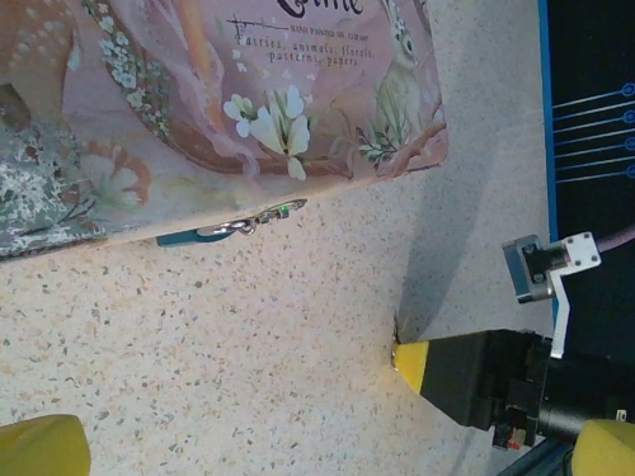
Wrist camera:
1. ok so the spot at pixel <461, 415> and the box seen at <170, 72>, which one is further away from the camera in this shot
Tell me briefly.
The more distant is the spot at pixel <461, 415>.
2. In this image, which is closer: the spot at pixel <389, 151> or the spot at pixel <501, 187>? Tell me briefly.
The nearer one is the spot at pixel <389, 151>.
3. Find the depth of the spot at pixel <603, 147>. I need it in cm. Tell me briefly.
Its depth is about 68.2 cm.
4. What's the range from the camera to the spot at pixel <186, 296> in cm? Tell me briefly.
The camera is 23.2 cm from the spot at pixel <186, 296>.
